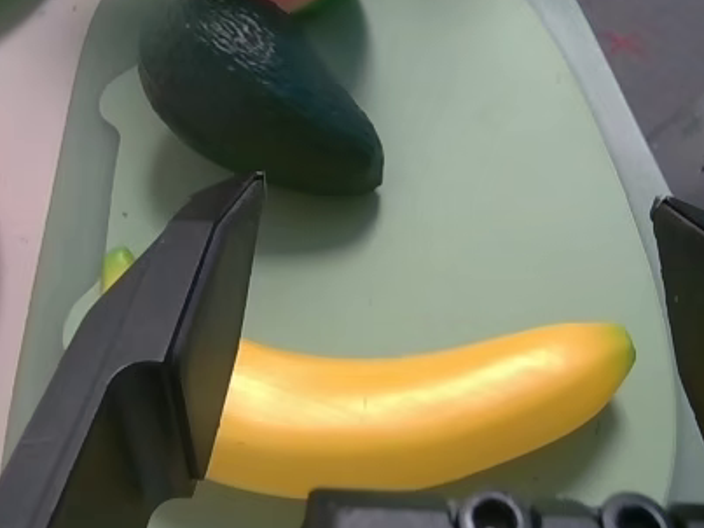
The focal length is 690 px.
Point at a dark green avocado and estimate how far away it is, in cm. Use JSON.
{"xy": [233, 74], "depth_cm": 22.0}
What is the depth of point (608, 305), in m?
0.217
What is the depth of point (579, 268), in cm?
22.7
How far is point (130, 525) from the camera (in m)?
0.080
